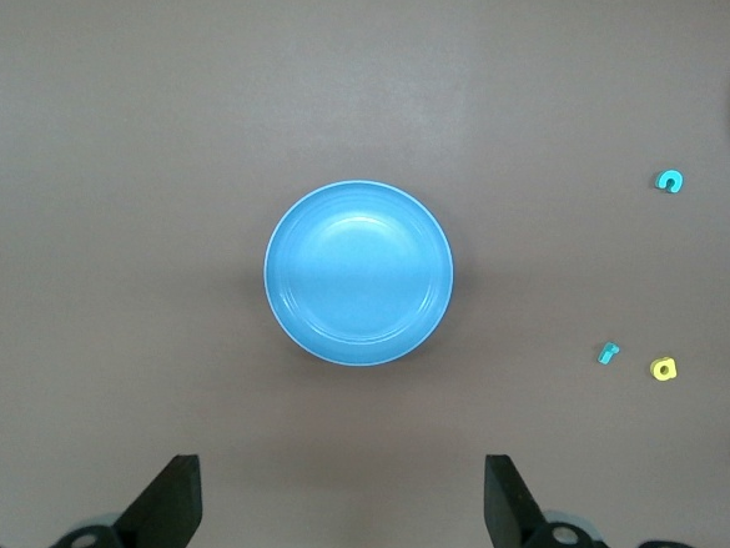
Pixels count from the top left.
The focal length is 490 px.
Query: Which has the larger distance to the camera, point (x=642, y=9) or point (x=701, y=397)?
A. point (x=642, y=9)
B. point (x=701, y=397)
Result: B
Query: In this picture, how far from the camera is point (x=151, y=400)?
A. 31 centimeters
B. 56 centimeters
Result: B
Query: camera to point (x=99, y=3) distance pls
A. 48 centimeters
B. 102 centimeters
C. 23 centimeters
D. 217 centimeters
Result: A
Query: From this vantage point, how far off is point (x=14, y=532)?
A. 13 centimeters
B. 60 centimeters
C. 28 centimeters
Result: B
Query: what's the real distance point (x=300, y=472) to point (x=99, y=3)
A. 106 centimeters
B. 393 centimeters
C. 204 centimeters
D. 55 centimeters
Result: D
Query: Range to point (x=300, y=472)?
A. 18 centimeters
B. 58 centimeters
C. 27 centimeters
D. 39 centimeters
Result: B
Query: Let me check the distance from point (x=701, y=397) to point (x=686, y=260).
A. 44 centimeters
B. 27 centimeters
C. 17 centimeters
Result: C
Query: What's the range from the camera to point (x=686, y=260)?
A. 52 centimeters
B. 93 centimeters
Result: A
